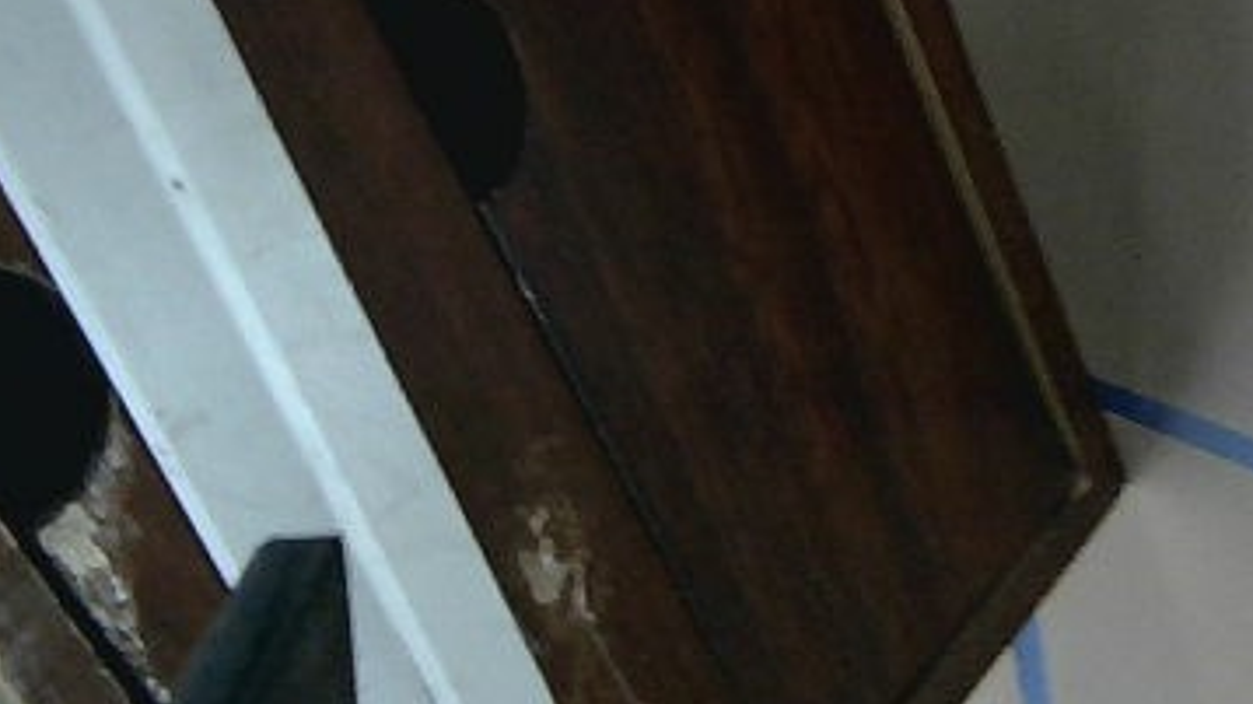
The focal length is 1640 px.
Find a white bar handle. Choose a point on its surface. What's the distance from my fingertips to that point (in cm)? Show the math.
Where the fingertips would meet: pixel (839, 542), depth ≈ 15.9 cm
White bar handle: pixel (134, 187), depth ≈ 19.5 cm
Ahead = object depth - fingertip depth = 19.5 - 15.9 = 3.6 cm
Right of the fingertips ≈ -8.1 cm
Down from the fingertips ≈ -3.3 cm
Straight-line distance = sqrt(ahead^2 + right^2 + down^2) = sqrt(3.6^2 + (-8.1)^2 + (-3.3)^2) = 9.5 cm
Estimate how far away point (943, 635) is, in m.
0.33
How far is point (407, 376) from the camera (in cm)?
24.6
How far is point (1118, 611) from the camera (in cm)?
40.7
